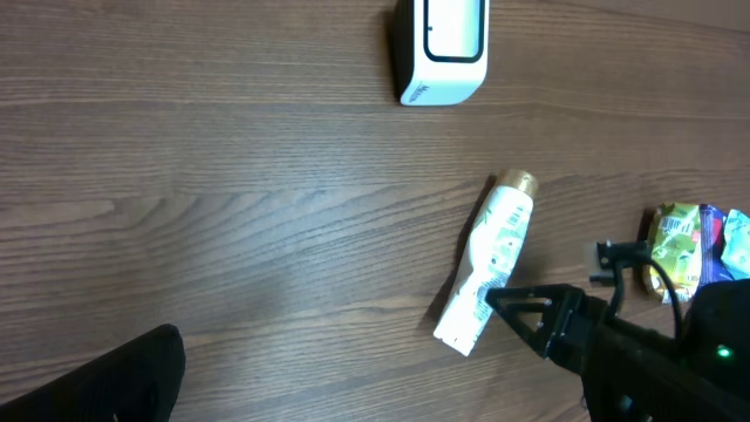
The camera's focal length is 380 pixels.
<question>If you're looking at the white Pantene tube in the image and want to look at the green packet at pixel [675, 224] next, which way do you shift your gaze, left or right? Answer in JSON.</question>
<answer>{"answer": "right"}</answer>
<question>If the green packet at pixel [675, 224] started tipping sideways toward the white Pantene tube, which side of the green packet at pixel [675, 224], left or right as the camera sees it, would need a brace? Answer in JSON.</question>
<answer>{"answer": "left"}</answer>
